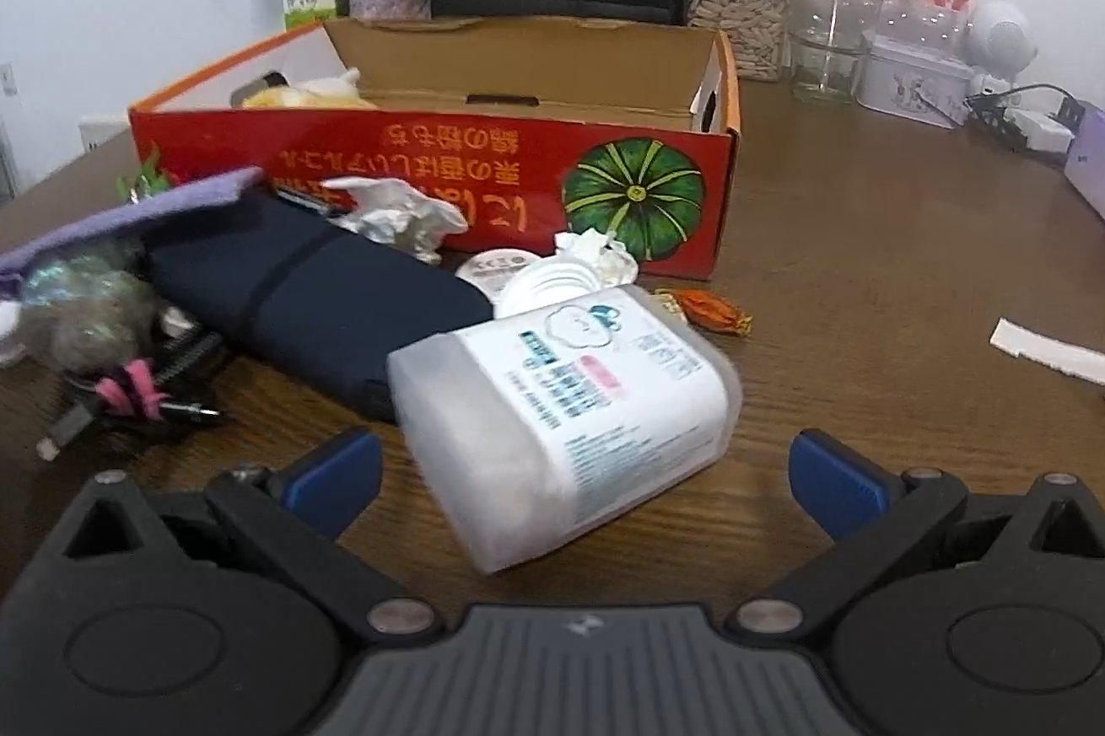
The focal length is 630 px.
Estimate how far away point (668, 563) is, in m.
0.165
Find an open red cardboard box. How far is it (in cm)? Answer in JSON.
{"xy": [453, 173], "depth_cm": 26.9}
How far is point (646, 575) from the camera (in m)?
0.162
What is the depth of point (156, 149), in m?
0.285
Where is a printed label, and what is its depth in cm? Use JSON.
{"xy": [571, 417], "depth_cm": 15.2}
